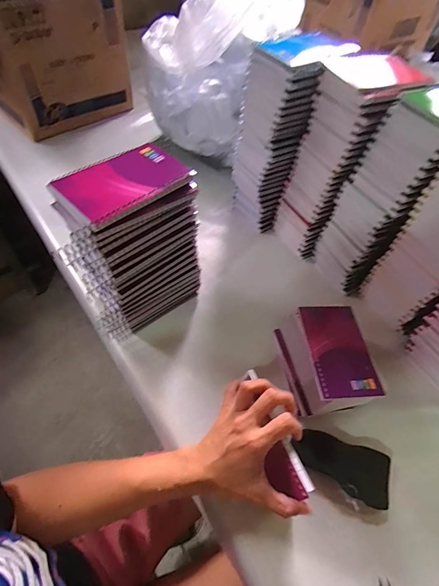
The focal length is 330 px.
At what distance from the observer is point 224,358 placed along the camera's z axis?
479mm

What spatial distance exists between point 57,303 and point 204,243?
105.7cm

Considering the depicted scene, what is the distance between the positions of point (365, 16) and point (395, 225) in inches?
29.09

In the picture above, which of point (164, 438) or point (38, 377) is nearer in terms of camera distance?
point (164, 438)

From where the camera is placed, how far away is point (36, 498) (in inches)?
12.57

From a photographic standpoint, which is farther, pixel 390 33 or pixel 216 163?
pixel 390 33

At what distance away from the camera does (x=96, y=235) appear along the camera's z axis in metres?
0.316

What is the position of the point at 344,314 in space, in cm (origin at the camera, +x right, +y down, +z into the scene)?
(17.5, 3.0, 45.9)

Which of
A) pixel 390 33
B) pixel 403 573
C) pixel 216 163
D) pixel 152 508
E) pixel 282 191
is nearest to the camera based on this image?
pixel 403 573

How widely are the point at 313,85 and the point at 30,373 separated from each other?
1.332 metres

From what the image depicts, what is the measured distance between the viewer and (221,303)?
1.768 ft

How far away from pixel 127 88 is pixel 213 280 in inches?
21.33

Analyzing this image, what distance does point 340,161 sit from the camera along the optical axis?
451 mm

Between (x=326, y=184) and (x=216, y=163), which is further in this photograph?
(x=216, y=163)

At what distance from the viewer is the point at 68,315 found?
139.0 centimetres

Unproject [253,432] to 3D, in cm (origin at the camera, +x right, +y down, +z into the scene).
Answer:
(3.5, 14.1, 33.2)

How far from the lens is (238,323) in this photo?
524 mm

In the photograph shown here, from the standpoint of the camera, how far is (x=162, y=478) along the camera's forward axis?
0.335 meters

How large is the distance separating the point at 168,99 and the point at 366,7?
61.3cm

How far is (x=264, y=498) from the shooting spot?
32.1 cm

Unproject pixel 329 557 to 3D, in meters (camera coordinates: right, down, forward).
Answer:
(0.117, 0.283, 0.350)

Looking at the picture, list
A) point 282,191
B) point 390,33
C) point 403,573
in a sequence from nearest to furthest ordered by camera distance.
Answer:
point 403,573 → point 282,191 → point 390,33

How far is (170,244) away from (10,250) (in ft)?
3.912
